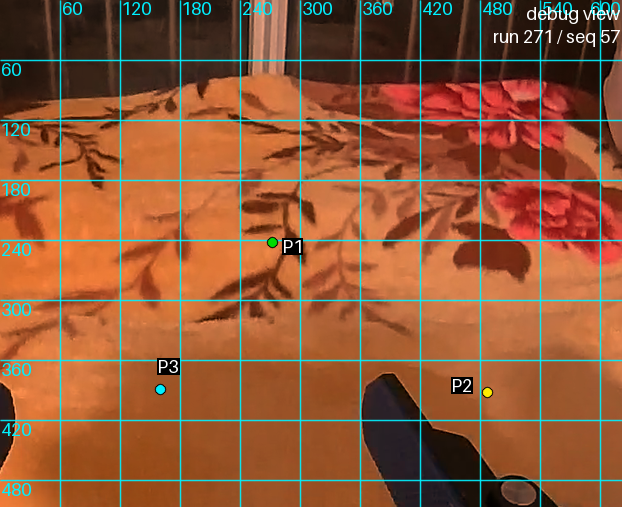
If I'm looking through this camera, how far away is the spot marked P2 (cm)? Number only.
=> 32.0
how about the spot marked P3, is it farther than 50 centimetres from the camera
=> No
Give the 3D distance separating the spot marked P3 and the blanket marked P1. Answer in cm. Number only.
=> 20.0
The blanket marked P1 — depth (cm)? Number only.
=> 45.8
